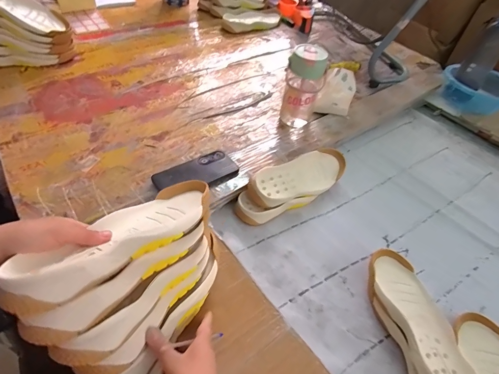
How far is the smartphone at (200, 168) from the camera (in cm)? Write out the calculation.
Edge pixels: (156, 189), (232, 160)
True span parallel to the image plane ~ 16.7 cm
Apparent span = sqrt((232 - 156)**2 + (189 - 160)**2) = 81 px
Focal length ~ 310 px
Depth = focal length * true span / apparent span = 310 * 16.7 / 81 = 63.9 cm
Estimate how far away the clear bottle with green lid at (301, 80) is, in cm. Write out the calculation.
Edge pixels: (311, 44), (297, 128)
True span parallel to the image plane ~ 21.0 cm
Apparent span = sqrt((311 - 297)**2 + (128 - 44)**2) = 85 px
Depth = focal length * true span / apparent span = 310 * 21.0 / 85 = 76.6 cm
